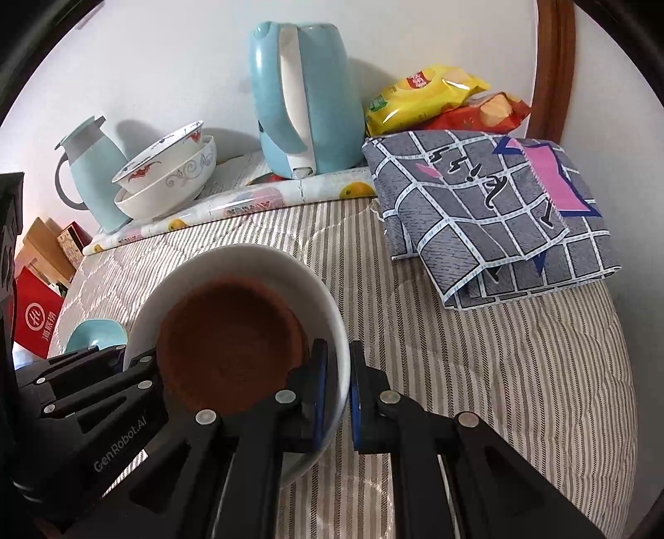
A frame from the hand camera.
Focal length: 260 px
### Tell me how far into the scene the surface at (496, 338) sits, measured from the camera.
17.4 cm

### What's the straight distance from the surface at (452, 368) over to the surface at (365, 477)?
10.1 cm

### In terms of distance from the camera, does the surface at (359, 155) exceed the surface at (403, 229)? (Y/N)
Y

### Can you see whether the surface at (470, 383) or the surface at (365, 477) is farther from the camera?
The surface at (470, 383)

### From the camera, how far is the surface at (452, 368)?
17.0 cm

### From where this photo was taken, how far away is the surface at (386, 100)?
27.8 cm

### Checking: how far is the surface at (359, 155) from the surface at (403, 229)?
14.8 cm

